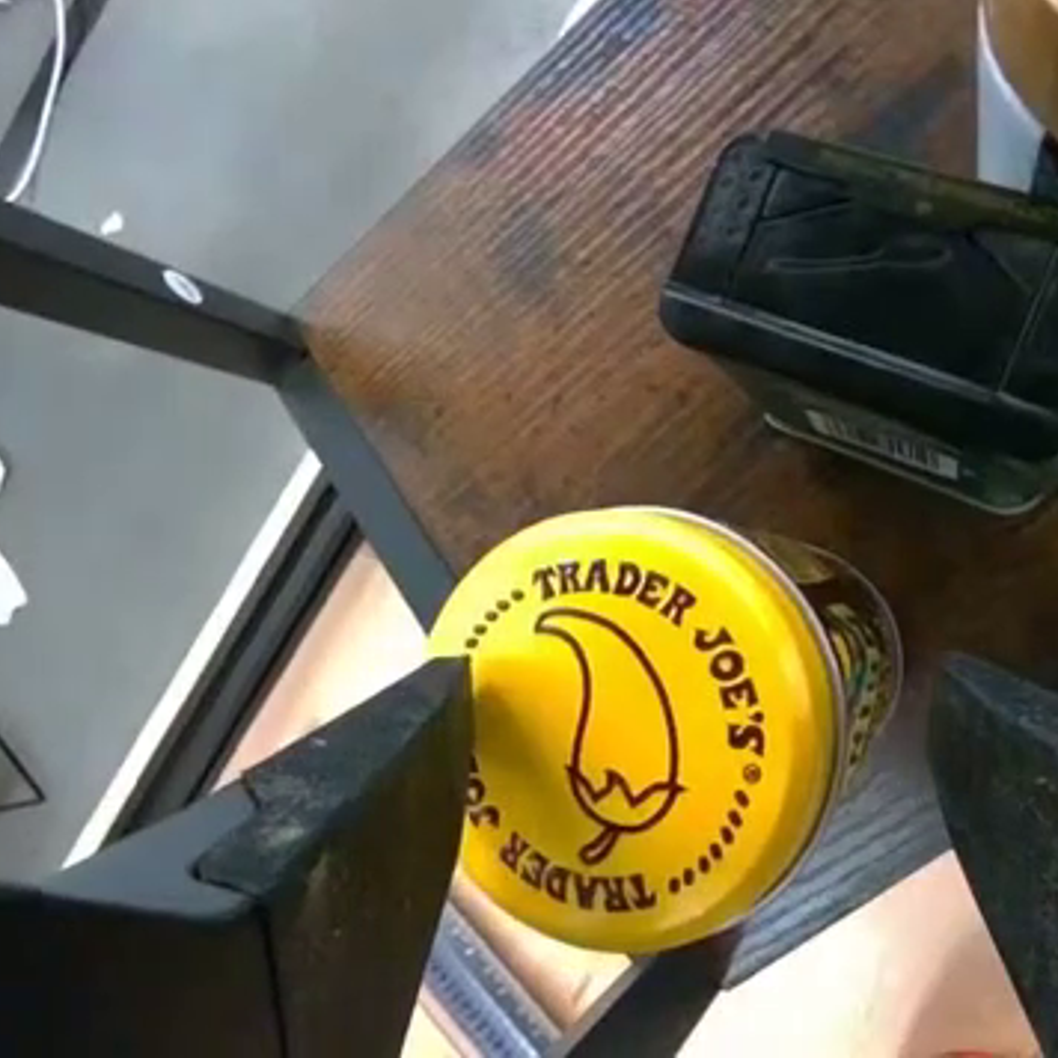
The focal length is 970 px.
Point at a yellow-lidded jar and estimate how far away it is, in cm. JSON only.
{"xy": [628, 768], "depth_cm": 9.9}
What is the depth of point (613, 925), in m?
0.098
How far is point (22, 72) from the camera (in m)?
1.632
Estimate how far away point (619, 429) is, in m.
0.221
